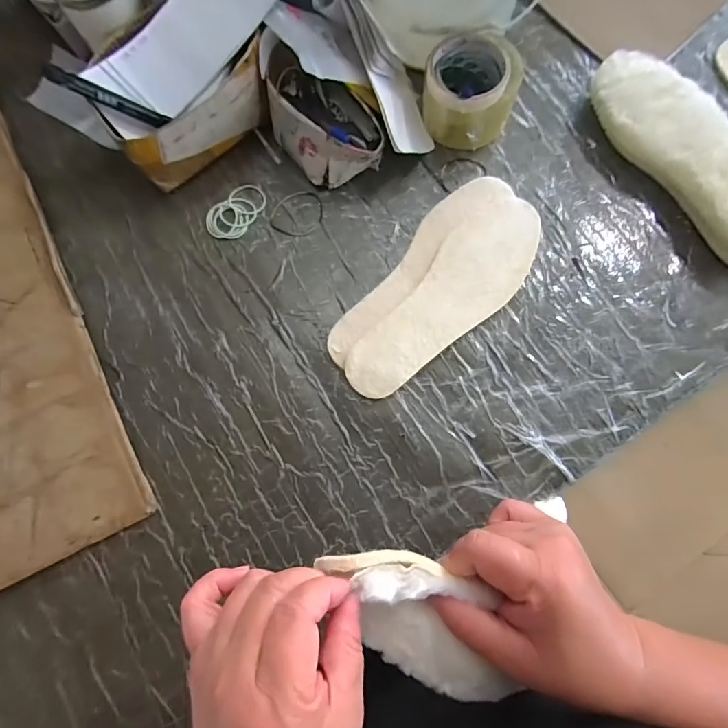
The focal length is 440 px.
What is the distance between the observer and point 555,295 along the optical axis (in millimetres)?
485

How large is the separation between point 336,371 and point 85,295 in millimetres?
303

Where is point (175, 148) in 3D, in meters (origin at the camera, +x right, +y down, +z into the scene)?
(-0.202, -0.231, 0.474)

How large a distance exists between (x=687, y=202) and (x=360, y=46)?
379mm

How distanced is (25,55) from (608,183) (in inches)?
29.63

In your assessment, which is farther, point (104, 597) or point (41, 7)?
point (41, 7)

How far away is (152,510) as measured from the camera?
0.453m

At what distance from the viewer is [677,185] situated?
471 millimetres

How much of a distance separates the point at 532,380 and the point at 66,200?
58.2 cm

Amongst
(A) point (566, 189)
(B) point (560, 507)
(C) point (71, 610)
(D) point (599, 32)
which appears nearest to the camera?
(B) point (560, 507)

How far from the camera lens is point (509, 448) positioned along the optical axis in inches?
17.63

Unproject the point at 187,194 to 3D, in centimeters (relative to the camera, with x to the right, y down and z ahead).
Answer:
(-21.1, -20.3, 52.9)

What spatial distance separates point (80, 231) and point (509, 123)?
20.84 inches

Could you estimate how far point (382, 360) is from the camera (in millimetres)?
467

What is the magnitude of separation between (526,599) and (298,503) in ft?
0.908

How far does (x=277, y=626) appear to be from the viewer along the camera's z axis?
0.662 feet

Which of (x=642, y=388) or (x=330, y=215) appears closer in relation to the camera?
(x=642, y=388)

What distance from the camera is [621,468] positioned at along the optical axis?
1.291 m

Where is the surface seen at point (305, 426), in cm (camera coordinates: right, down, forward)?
(-6.2, 6.7, 46.8)

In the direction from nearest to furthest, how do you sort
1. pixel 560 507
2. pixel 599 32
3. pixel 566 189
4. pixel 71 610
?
pixel 560 507 → pixel 71 610 → pixel 566 189 → pixel 599 32

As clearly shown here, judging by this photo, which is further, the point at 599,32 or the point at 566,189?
the point at 599,32

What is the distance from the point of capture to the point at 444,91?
18.25 inches

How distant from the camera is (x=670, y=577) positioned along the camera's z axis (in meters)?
1.218
